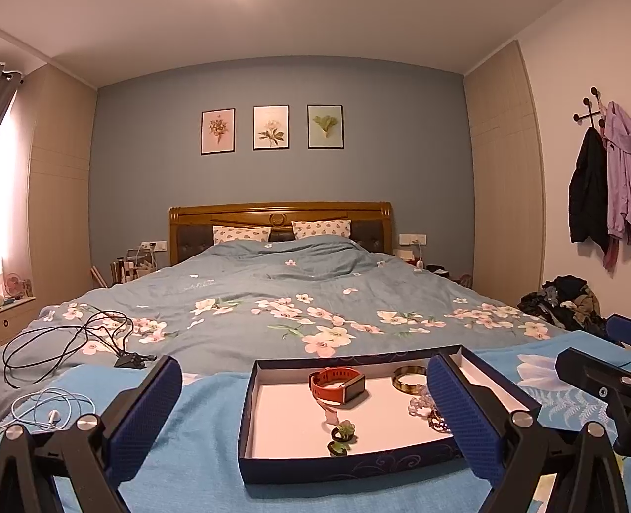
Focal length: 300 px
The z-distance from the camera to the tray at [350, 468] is 0.20 metres.
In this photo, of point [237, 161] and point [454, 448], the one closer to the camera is point [454, 448].
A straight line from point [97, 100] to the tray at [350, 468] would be 3.42 metres long.
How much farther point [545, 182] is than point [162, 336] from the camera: 0.84 metres.
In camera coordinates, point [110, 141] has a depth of 2.23 metres.
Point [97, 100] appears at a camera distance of 2.16 metres.
